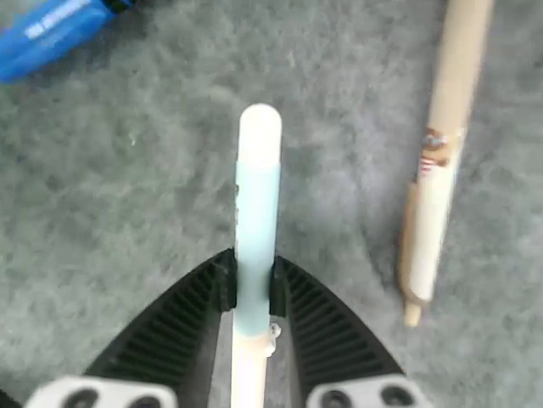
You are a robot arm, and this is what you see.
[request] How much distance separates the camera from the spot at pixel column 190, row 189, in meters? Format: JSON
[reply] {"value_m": 0.132}
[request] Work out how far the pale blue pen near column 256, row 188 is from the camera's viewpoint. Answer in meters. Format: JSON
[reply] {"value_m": 0.112}
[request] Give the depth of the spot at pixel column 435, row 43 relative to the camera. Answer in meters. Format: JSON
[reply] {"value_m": 0.114}
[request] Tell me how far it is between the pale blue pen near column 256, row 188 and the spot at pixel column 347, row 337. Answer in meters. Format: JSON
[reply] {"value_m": 0.047}
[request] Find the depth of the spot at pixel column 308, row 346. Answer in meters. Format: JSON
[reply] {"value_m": 0.092}
